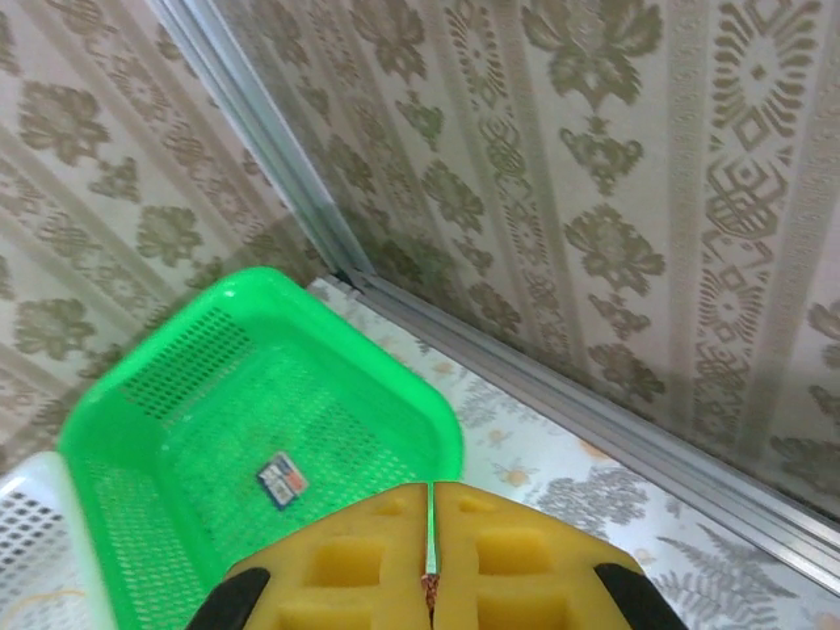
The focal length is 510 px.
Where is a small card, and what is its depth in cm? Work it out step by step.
Pixel: (278, 478)
Edge pixels: (267, 490), (297, 469)
Span in the image = sqrt((297 - 267)**2 + (490 - 469)**2) = 37 px
Physical span ~ 3.4 cm
Distance from the camera = focal length * physical span / span in the image = 510 * 3.4 / 37 = 46.9 cm
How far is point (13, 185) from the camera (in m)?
0.44
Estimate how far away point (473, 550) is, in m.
0.07
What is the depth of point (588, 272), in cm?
34.8
